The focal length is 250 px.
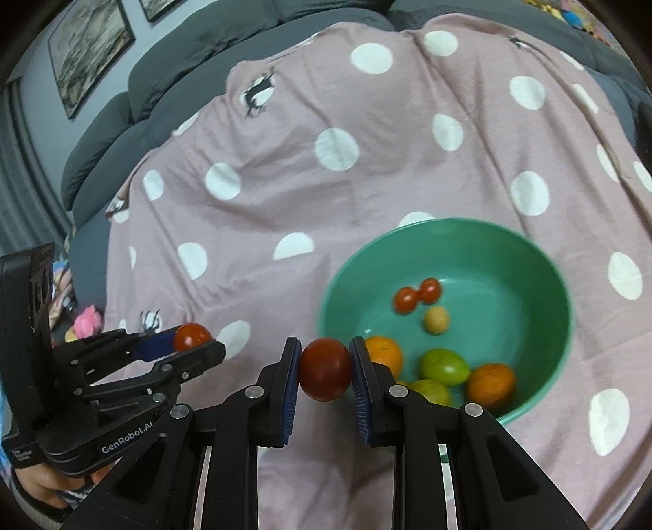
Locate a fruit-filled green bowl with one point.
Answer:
[542, 261]

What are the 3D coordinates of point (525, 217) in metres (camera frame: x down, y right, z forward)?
(-0.088, 0.288, 0.266)

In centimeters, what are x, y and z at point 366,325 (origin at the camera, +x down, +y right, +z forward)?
(4.8, 4.4, 25.3)

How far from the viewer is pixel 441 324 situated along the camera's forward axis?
21.8 cm

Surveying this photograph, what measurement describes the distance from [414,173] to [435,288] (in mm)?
225

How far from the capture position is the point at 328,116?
0.33m

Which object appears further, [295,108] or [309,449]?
[295,108]

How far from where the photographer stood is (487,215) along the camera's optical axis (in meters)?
0.31

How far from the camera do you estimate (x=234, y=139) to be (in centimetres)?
35.8

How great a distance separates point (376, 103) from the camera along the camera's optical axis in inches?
12.37

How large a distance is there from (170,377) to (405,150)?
0.42 m

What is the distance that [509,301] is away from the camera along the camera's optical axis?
0.675 ft

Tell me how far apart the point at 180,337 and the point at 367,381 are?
0.13 m

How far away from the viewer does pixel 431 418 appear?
2.38 inches

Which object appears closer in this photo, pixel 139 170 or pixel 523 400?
pixel 523 400

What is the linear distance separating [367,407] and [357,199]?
364mm

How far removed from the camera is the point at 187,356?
13.4 centimetres

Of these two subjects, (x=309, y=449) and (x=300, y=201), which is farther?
(x=300, y=201)
